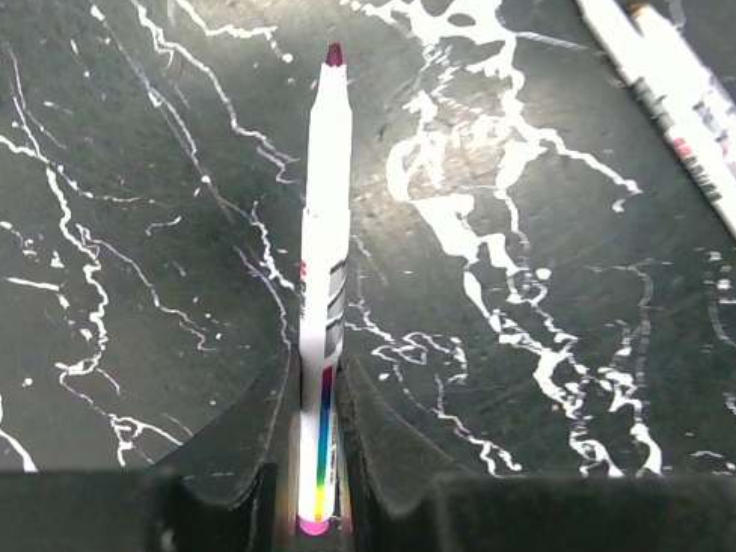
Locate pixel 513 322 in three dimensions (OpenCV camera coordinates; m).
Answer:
(0.056, 0.018, 0.232)

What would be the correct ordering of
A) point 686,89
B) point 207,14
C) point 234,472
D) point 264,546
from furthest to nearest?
point 686,89 → point 207,14 → point 234,472 → point 264,546

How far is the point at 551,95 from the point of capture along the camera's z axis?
0.20 metres

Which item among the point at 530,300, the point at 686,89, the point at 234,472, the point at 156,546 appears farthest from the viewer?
the point at 530,300

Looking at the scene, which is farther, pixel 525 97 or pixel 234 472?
pixel 525 97

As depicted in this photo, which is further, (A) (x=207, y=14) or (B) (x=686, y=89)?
(B) (x=686, y=89)

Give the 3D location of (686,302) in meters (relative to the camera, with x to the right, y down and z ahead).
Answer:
(0.124, 0.010, 0.238)

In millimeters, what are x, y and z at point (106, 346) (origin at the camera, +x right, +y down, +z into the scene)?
(-98, 26, 214)

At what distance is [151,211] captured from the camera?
0.650 feet

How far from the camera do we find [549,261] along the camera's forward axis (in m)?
0.22

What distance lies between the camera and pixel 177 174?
195 mm

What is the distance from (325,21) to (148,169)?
0.07 m

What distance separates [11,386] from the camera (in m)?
0.21

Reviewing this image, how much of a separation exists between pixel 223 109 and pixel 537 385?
0.527ft

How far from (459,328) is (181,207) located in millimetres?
112

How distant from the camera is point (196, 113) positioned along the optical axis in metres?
0.19

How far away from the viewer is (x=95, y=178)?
0.19m

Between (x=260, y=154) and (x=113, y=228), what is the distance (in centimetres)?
5.7

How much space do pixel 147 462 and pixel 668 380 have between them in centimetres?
21.7

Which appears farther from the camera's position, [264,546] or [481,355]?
[481,355]

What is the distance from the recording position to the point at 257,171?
0.20 meters

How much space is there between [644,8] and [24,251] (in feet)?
0.72

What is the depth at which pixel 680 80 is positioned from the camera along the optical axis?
19.7cm
